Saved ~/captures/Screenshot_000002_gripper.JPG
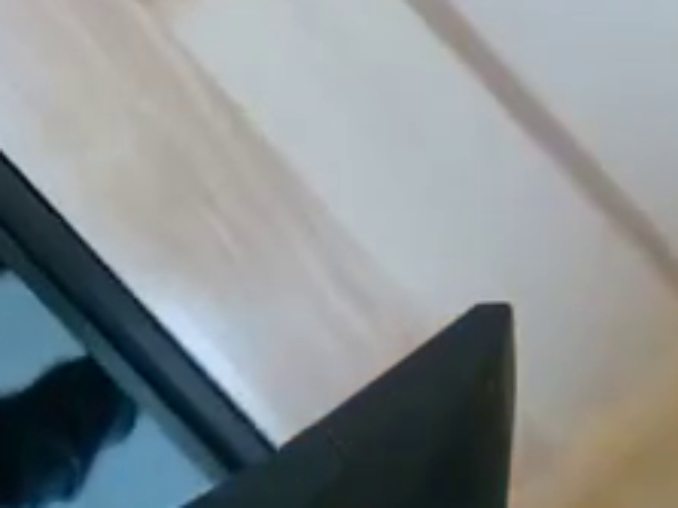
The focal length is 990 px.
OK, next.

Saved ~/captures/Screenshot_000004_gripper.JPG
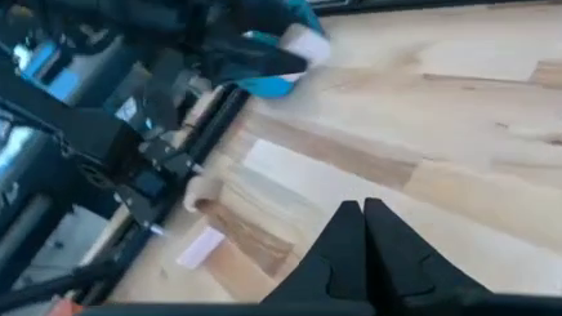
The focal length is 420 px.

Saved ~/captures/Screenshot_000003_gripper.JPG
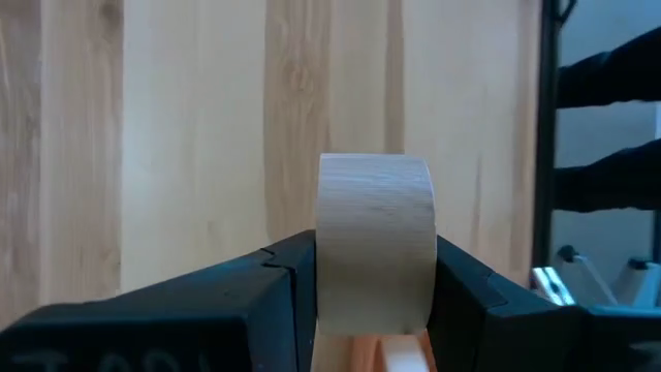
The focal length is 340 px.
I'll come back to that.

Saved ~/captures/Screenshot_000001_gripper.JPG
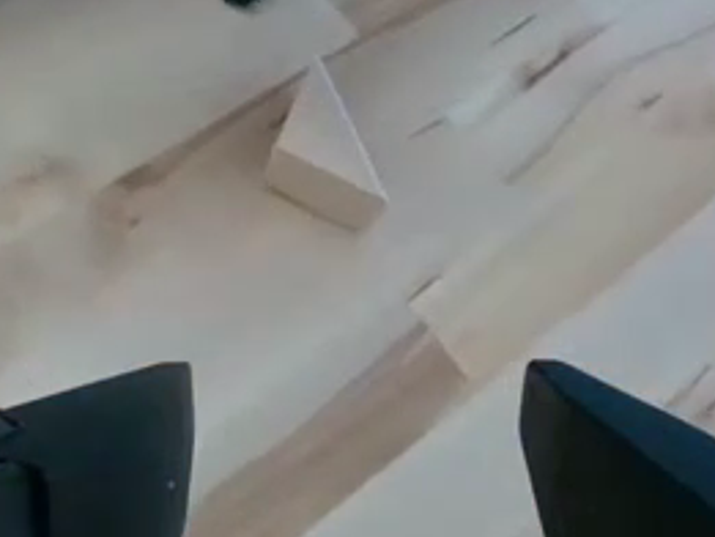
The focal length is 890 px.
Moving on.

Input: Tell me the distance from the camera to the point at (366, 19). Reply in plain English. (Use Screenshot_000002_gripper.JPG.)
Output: The depth is 7.9 inches.
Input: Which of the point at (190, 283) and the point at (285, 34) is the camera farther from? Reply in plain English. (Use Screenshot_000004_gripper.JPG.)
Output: Looks like the point at (190, 283).
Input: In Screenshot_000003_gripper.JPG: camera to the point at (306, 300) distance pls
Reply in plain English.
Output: The point at (306, 300) sits about 3.2 inches away.
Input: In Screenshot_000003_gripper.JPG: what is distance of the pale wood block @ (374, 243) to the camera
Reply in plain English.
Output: Looks like 3.3 inches.
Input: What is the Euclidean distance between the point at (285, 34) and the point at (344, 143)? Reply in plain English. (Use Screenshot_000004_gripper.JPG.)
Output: Around 6.5 inches, point to point.
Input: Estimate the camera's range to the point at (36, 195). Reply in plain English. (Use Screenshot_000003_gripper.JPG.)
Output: I'd estimate 7.9 inches.
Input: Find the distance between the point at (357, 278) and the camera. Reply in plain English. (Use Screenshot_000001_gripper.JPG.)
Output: Approximately 12.3 inches.
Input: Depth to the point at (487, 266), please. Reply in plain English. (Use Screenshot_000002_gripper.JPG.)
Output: 8.2 inches.
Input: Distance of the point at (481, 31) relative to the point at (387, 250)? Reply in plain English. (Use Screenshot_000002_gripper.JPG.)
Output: Around 2.1 inches, point to point.
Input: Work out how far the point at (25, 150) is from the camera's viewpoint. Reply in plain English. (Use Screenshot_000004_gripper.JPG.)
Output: The depth is 38.1 inches.
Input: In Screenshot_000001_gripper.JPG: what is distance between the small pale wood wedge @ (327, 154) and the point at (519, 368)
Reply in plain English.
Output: My estimate is 3.9 inches.
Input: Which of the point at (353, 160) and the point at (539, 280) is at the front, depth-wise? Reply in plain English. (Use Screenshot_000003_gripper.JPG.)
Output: The point at (353, 160), by the look of it.
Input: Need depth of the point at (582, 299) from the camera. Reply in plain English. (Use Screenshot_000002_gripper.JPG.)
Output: Close to 7.8 inches.
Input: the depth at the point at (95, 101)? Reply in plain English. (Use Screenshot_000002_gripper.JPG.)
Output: Somewhere near 9.5 inches.
